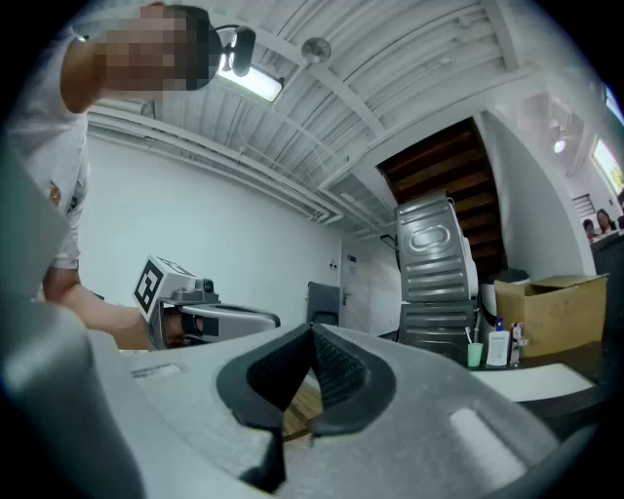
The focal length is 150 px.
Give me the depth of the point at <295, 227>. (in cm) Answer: Approximately 239.6cm.
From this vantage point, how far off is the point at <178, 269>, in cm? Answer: Approximately 16.3cm.
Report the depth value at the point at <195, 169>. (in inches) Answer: Approximately 62.6in.
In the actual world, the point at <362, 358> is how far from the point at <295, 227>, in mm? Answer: Approximately 2389mm.
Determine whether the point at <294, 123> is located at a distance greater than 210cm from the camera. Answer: No.
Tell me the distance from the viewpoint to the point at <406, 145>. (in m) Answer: Approximately 1.242m.
